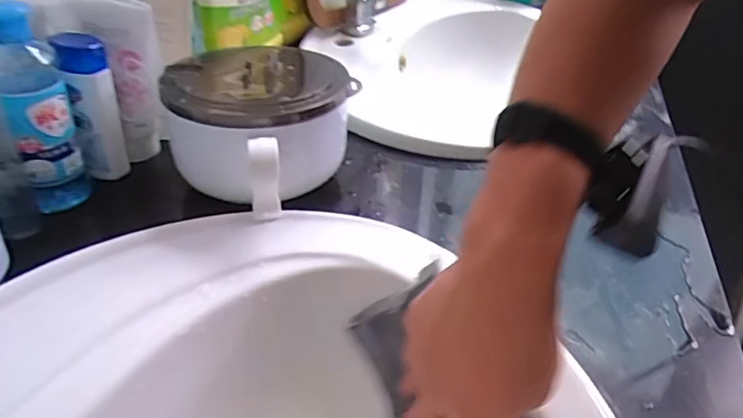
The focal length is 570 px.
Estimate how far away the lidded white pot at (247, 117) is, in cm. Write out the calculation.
Edges: (158, 87), (361, 87)
True size ≈ 17.7 cm
Size in the image = 361 - 158 = 203 px
Distance from the camera = focal length × true size / size in the image = 570 × 17.7 / 203 = 49.7 cm
